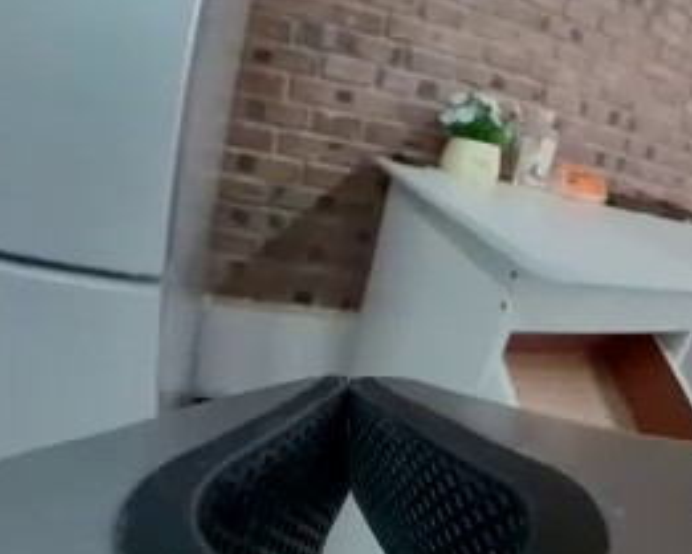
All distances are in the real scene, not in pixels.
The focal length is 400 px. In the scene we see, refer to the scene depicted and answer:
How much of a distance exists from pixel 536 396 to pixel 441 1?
2.575 ft

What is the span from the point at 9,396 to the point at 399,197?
2.036 ft

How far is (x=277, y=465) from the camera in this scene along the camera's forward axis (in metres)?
0.08

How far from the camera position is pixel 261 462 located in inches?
3.07

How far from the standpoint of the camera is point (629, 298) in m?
0.39

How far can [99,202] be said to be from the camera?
8.84 inches

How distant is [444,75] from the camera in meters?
0.80

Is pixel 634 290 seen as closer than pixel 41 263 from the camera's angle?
No

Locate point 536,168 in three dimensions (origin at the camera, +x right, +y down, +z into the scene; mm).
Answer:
(430, -229, 827)

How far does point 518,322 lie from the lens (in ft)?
1.23

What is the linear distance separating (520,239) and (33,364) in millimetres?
422

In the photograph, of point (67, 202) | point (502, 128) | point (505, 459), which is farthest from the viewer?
point (502, 128)

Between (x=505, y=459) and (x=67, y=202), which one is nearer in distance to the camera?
(x=505, y=459)

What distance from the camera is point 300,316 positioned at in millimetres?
962

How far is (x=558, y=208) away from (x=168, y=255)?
64.5 cm

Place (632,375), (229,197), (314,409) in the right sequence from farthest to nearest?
(229,197), (632,375), (314,409)

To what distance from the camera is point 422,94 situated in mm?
810

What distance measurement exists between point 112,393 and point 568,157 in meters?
1.07

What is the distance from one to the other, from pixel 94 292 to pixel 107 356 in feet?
0.17

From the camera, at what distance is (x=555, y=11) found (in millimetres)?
770

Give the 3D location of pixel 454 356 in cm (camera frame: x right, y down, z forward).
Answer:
(12.3, 9.3, 46.3)

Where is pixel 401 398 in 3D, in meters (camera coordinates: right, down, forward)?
(0.013, 0.030, 0.100)

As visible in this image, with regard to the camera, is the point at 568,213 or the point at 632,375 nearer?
the point at 632,375
